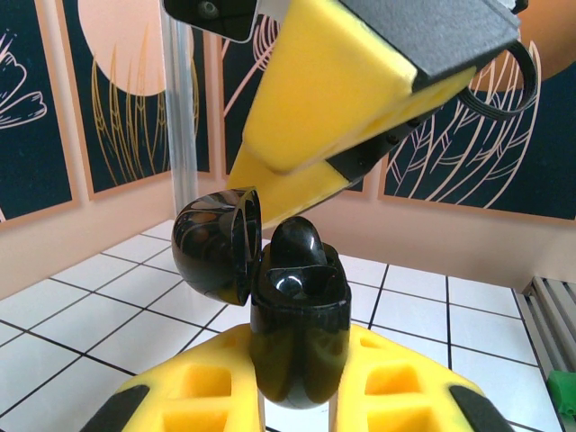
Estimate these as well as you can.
How far is it from pixel (400, 355) over to the charging case near (297, 333) (inches)? No need to be exact. Tell me briefly.
Answer:
Around 1 inch.
How far is it from pixel (572, 130) over to pixel (45, 232) (inches)? No need to be exact. Tell me briefly.
Answer:
Around 33 inches.
How far is it from pixel (419, 116) over to pixel (490, 347) (inches)? No need to be exact. Tell me briefly.
Answer:
Around 16 inches.
